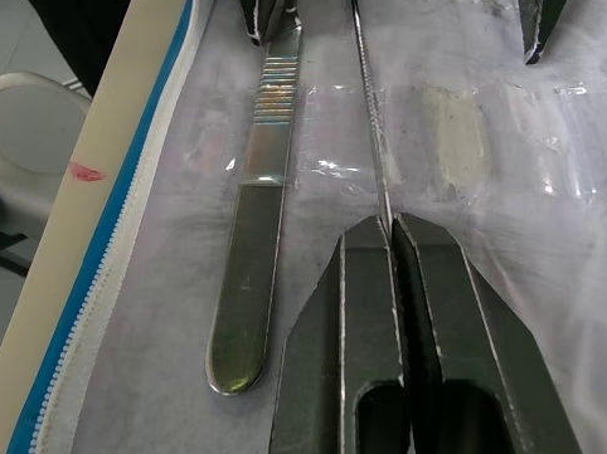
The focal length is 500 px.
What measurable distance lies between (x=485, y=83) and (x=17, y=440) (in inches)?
4.88

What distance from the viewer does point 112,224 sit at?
4.49 inches

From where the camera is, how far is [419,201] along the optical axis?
0.345ft

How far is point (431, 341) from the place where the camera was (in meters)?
0.06

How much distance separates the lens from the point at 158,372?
95mm

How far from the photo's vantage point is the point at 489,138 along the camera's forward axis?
0.362ft

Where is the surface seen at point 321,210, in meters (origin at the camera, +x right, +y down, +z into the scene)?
(0.004, -0.004, 0.108)

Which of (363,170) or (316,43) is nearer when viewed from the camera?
(363,170)

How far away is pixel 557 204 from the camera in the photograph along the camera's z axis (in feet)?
0.33

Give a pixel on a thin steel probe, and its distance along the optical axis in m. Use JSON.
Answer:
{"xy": [365, 81], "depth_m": 0.123}

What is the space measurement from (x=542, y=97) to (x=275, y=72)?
0.07m

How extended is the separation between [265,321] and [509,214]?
0.06 meters

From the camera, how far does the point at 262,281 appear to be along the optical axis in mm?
101

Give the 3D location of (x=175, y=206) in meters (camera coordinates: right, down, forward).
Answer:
(-0.028, -0.005, 0.112)

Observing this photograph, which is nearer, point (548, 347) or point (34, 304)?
point (548, 347)

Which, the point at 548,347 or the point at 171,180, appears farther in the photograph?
the point at 171,180

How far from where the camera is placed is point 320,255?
0.10 metres

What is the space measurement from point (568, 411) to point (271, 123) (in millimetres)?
87
